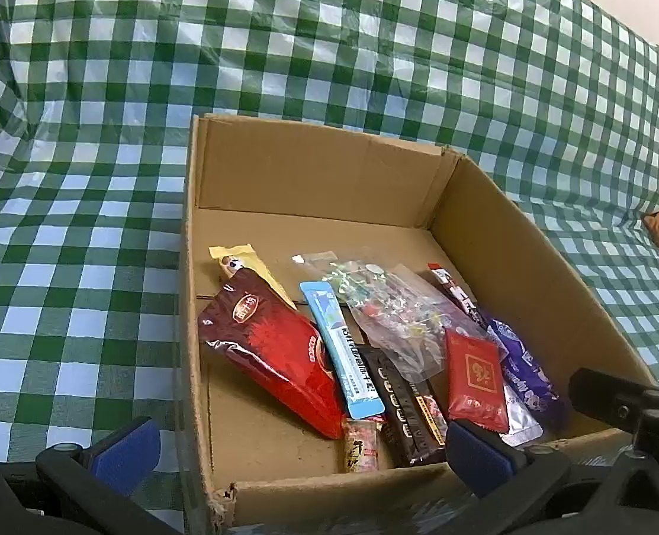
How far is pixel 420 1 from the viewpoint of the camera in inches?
22.11

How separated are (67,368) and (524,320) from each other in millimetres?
373

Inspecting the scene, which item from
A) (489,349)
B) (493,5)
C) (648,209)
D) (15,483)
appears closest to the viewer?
(15,483)

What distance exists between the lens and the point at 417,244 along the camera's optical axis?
0.48 metres

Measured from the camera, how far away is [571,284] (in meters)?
0.31

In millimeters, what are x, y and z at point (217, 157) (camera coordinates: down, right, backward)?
(-106, -104, -397)

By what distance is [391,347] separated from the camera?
12.26 inches

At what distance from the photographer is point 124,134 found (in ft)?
1.72

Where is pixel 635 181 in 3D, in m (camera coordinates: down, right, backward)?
(-0.208, 0.670, -0.785)

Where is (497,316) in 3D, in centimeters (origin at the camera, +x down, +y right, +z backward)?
(4.3, 15.8, -39.1)

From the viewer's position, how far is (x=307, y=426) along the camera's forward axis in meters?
0.26

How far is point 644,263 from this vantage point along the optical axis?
0.70 metres

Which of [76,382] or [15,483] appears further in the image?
[76,382]

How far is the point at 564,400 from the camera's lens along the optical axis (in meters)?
0.30

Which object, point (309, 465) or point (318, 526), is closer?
point (318, 526)

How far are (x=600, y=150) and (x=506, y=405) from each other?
2.248ft

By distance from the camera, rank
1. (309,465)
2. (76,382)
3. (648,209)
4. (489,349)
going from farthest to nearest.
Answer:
(648,209) > (489,349) > (76,382) > (309,465)

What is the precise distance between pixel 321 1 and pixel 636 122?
688 millimetres

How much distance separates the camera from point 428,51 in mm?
598

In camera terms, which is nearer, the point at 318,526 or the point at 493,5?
the point at 318,526

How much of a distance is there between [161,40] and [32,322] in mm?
397

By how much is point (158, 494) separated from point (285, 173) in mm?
309

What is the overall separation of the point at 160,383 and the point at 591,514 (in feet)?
0.95
